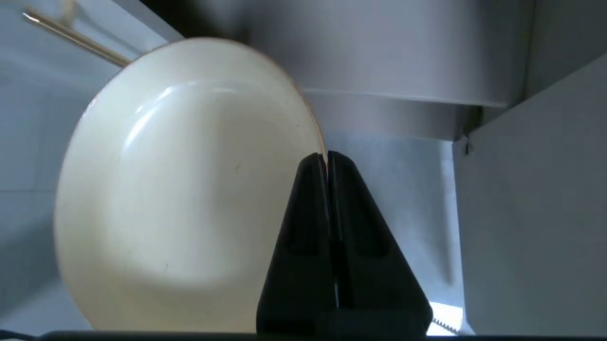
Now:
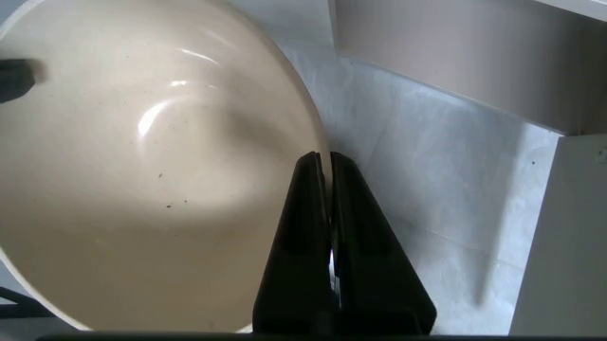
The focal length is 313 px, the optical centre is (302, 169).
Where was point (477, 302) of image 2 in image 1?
[449, 280]
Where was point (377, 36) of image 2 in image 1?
[314, 109]
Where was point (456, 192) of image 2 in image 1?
[407, 199]
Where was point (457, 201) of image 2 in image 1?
[409, 206]
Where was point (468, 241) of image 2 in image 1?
[426, 234]
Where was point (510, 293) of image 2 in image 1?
hidden
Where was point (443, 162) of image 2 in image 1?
[391, 180]
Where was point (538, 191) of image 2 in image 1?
hidden
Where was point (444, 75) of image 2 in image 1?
[364, 123]
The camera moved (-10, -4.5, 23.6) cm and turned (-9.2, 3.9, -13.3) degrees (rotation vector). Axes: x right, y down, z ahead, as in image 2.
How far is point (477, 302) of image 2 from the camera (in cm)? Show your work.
Match in image 1: (449, 280)
Lens distortion: small
With the camera's turn undone = (449, 280) rotated by (9.2, -3.9, 13.3) degrees = (396, 250)
Parallax in x = 396 - 477 = -81 px
Pixels from centre = 396 - 302 = 94 px
Depth = (focal length * move right - pixels from centre * move ahead) / parallax = (313 * (-10) - 94 * 23.6) / (-81) = (-3130 - 2218.4) / (-81) = -5348.4 / (-81) = 66.0 cm
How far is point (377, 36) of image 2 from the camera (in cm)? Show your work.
Match in image 1: (314, 109)
Lens distortion: small
With the camera's turn undone = (314, 109) rotated by (9.2, -3.9, 13.3) degrees = (313, 58)
Parallax in x = 313 - 377 = -64 px
Pixels from centre = 313 - 302 = 11 px
Depth = (focal length * move right - pixels from centre * move ahead) / parallax = (313 * (-10) - 11 * 23.6) / (-64) = (-3130 - 259.6) / (-64) = -3389.6 / (-64) = 53.0 cm
